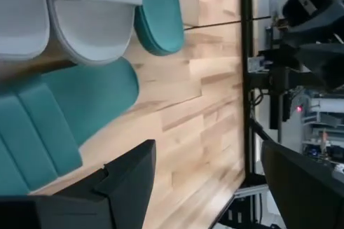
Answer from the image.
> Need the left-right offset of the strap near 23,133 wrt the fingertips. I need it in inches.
6.1 inches to the left
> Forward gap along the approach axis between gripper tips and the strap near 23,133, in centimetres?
approx. 8.0 centimetres
